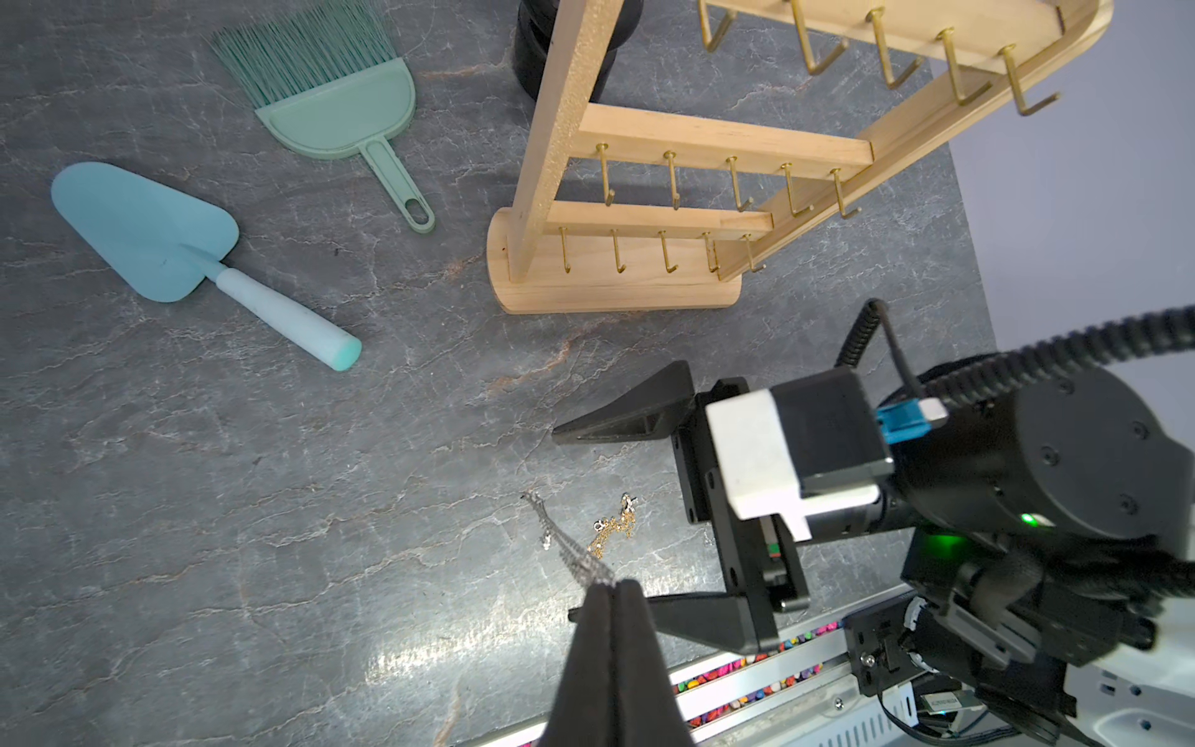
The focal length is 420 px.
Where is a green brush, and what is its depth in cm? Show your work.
Position in the image: (343, 110)
Edges: (295, 151), (411, 73)
Size in pixels = sqrt((411 - 295)^2 + (151 - 73)^2) = 140 px
Physical size ≈ 11.4 cm
Distance = focal length * physical size / size in pixels = 420 * 11.4 / 140 = 34.2 cm
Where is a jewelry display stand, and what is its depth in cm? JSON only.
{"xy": [561, 129], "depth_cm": 19.1}
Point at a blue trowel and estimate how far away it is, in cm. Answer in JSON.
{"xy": [154, 238], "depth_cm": 28.9}
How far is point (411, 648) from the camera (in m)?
0.306
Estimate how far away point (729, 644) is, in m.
0.157
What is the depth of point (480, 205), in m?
0.373
